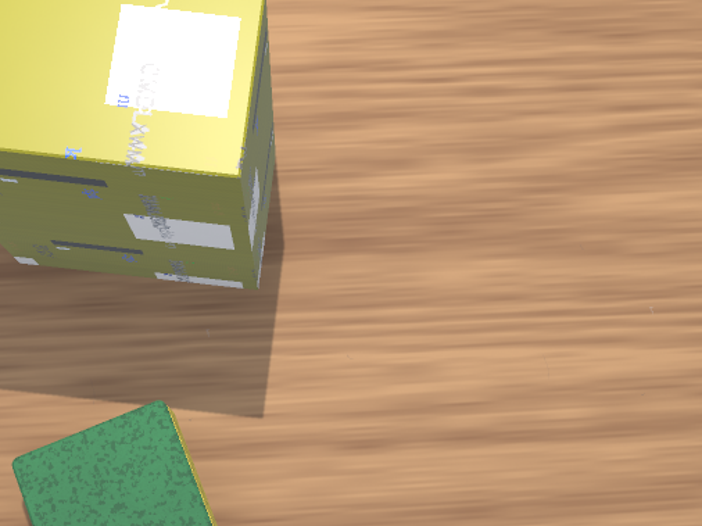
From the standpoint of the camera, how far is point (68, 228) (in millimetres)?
442

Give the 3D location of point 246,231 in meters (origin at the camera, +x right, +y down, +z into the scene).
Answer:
(-0.038, -0.012, 0.418)

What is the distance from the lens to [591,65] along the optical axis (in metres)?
0.548

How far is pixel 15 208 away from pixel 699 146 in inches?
12.34

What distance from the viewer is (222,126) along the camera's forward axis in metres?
0.361

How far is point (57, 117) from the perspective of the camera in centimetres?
35.9

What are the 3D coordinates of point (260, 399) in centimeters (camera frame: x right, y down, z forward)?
(-4.0, 6.0, 50.3)

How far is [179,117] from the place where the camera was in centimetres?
36.1

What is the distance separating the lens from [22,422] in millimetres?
496

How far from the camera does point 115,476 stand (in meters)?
0.457

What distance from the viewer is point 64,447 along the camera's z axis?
1.504 ft

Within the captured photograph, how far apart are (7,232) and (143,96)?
12.7 cm

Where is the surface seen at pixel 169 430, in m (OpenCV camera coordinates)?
(-0.073, 0.068, 0.462)

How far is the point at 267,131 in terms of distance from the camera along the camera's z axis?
1.490 feet
